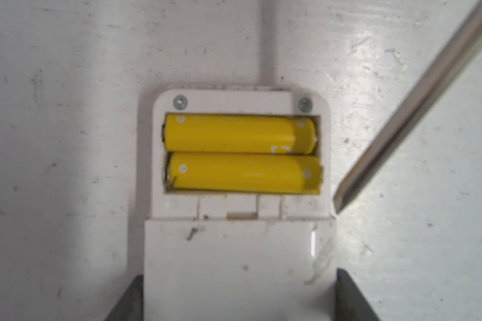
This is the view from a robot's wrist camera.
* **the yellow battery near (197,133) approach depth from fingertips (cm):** 0.9
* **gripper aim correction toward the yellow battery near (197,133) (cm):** 0.7 left / 4.8 up
